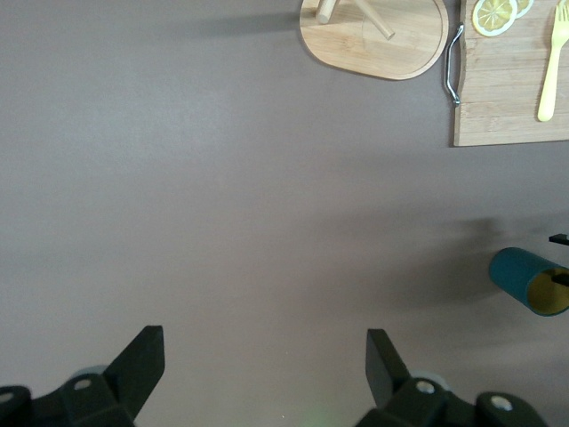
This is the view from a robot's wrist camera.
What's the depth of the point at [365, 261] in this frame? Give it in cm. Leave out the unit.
59.0
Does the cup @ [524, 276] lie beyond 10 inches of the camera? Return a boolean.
True
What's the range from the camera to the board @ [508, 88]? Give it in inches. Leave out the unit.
20.4
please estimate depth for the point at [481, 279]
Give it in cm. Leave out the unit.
60.6
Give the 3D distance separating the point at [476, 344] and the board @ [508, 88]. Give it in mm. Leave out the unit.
448
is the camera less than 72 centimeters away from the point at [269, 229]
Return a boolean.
True
